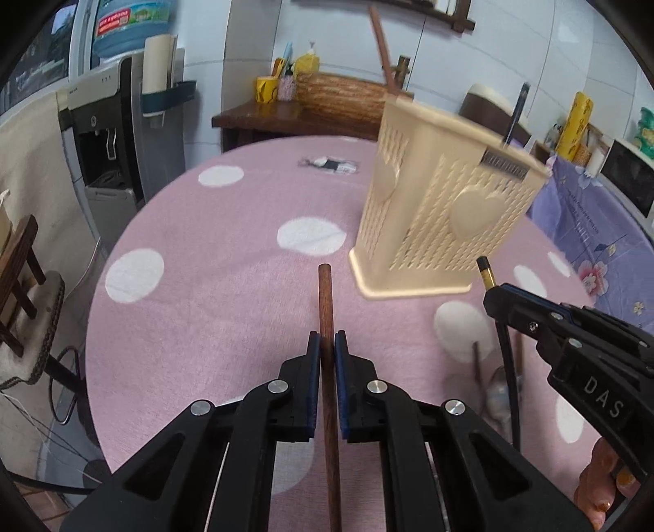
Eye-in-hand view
In this image, the depth of point (361, 426) is roughly 6.4 centimetres.
Looking through the camera, point (173, 246) is about 22.0 centimetres away.
From the camera's viewpoint, the farther of point (358, 466) and point (440, 397) is point (440, 397).
As the crow flies, point (440, 397) to point (358, 466) is 8.1 centimetres.
Point (394, 223) sits 16.2 centimetres from the camera.
